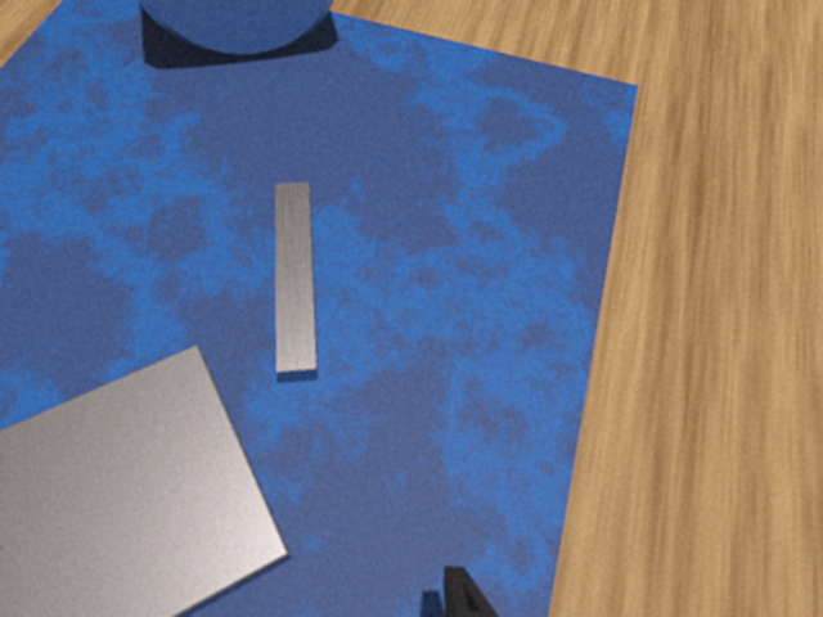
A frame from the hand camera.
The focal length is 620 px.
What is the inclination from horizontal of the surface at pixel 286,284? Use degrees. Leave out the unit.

0

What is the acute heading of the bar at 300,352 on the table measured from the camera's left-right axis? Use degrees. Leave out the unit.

84

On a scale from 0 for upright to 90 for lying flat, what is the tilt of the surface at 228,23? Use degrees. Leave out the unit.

0

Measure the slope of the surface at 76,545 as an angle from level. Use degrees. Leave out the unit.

0

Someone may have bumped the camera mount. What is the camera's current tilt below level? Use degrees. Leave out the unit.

62

